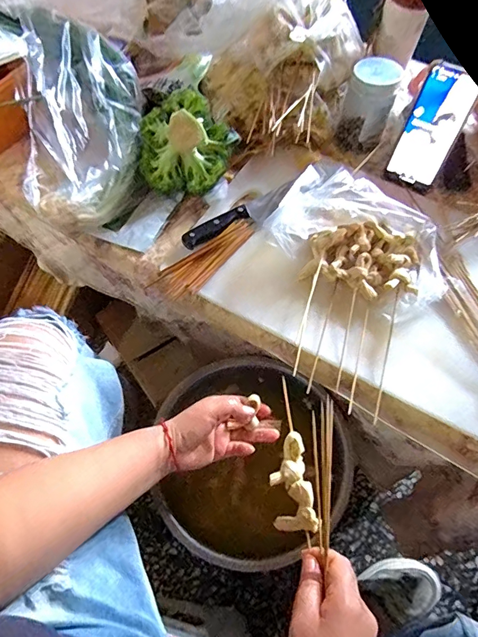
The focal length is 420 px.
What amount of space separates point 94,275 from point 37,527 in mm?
448

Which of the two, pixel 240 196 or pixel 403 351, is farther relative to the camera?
pixel 240 196

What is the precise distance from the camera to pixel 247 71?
663 millimetres

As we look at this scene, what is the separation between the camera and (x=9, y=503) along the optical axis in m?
0.339

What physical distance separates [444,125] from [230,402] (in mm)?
497

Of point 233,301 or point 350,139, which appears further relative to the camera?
point 350,139

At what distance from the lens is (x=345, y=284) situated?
21.31 inches

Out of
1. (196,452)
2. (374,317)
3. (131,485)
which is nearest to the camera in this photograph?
(131,485)

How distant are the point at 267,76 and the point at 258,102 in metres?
0.038

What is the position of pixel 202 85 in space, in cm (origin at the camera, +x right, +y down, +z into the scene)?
(-5.8, -37.4, 68.1)

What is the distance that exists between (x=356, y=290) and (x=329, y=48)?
14.96 inches

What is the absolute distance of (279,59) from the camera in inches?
24.83

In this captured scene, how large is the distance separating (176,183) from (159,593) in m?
0.694

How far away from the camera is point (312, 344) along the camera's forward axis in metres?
0.511

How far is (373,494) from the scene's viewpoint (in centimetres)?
83.3

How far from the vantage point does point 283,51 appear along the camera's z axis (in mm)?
626

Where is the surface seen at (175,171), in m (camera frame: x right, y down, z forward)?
(-0.090, -0.206, 0.597)

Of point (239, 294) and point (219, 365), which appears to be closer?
point (239, 294)

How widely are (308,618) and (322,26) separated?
2.330 ft

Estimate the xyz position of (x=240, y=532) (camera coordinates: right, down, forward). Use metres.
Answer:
(0.002, 0.282, 0.559)

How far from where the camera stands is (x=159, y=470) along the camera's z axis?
1.469 feet

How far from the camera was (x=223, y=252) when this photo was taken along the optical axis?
572 mm

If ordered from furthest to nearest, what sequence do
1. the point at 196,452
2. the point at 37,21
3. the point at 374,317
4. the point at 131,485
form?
1. the point at 37,21
2. the point at 374,317
3. the point at 196,452
4. the point at 131,485
